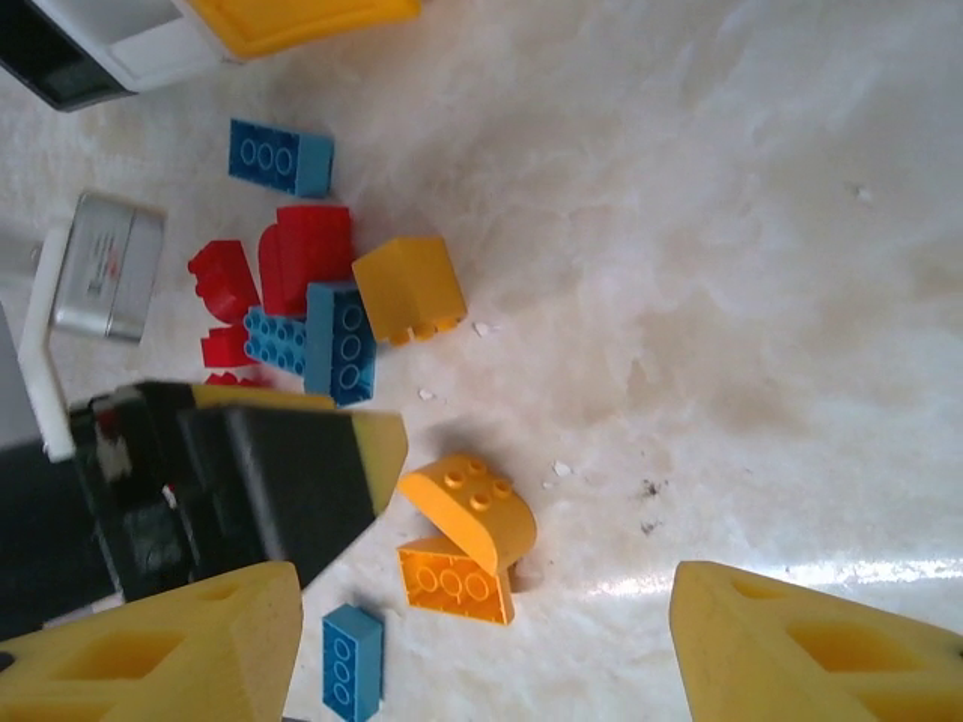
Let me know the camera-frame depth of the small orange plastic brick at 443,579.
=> Estimated at 28.6 centimeters.
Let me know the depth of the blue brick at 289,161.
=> Estimated at 31.0 centimeters.
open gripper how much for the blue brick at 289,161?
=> Around 3.1 centimeters, I'd say.
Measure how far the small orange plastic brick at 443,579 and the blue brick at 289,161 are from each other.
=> 22.8 centimeters
